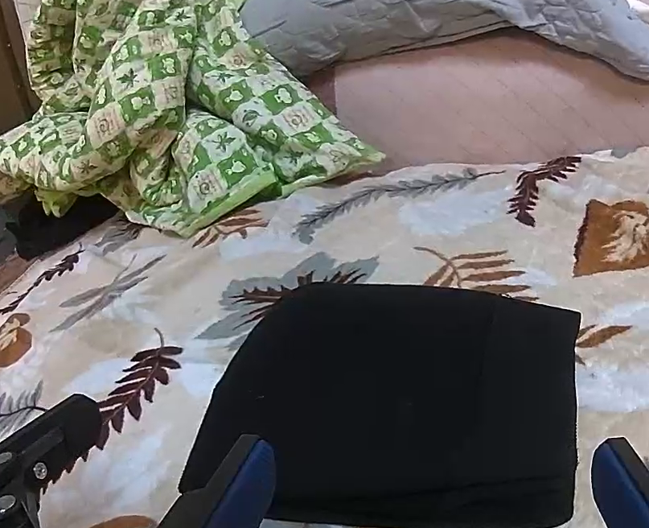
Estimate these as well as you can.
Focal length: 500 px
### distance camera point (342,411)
25.7 cm, roughly.

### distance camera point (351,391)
26.4 cm, roughly.

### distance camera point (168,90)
58.2 cm, roughly.

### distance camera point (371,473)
22.5 cm, roughly.

